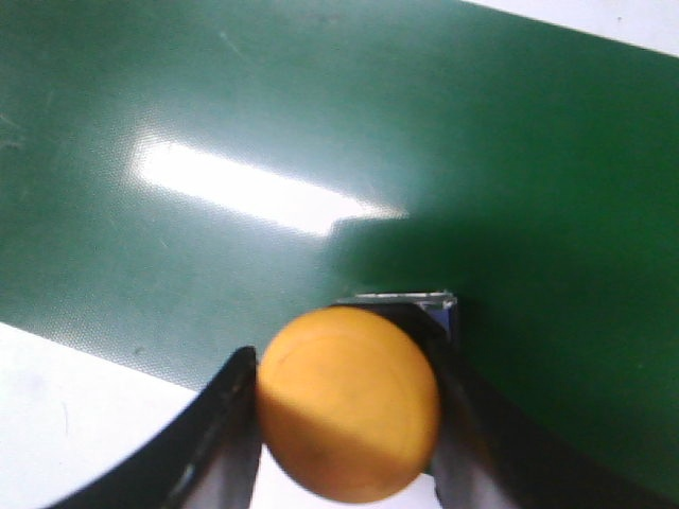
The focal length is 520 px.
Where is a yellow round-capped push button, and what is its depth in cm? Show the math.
Location: (350, 407)
Edges: (257, 404), (439, 404)
Size in pixels = 439 − 257 = 182 px
Physical size ≈ 3.4 cm
Depth = focal length × physical size / size in pixels = 520 × 3.4 / 182 = 9.7 cm
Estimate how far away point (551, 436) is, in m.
0.076
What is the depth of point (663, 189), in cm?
16.2
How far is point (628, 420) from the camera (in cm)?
16.4
